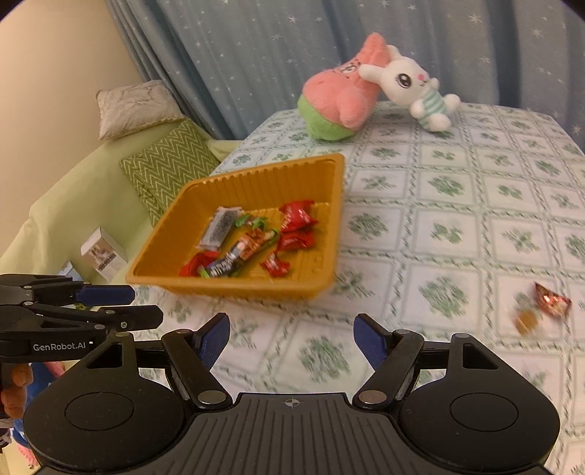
Compare the depth of the surface at <299, 137> and the surface at <217, 45>. Which is farther? Return JSON. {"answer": "surface at <217, 45>"}
Compare the depth of the surface at <92, 277> and the orange tray located at <256, 175>. Which is farther? Return JSON. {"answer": "surface at <92, 277>"}
Compare the depth of the surface at <329, 382> and the snacks located at <252, 245>. Which is farther? Return JSON. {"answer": "snacks located at <252, 245>"}
Compare the depth of the counter located at <457, 227> and the surface at <364, 108>. Which is farther? Return JSON. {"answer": "surface at <364, 108>"}
What's the distance from my viewpoint to the surface at <470, 257> in millimeters? Return JSON. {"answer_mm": 256}
Looking at this photo, what's the depth of the surface at <526, 257> in millimeters? Return JSON. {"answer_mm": 226}
How far would I have to move to get from the snacks located at <252, 245> to the counter located at <457, 227> in a straight line in millimeters? Return JSON. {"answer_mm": 257}
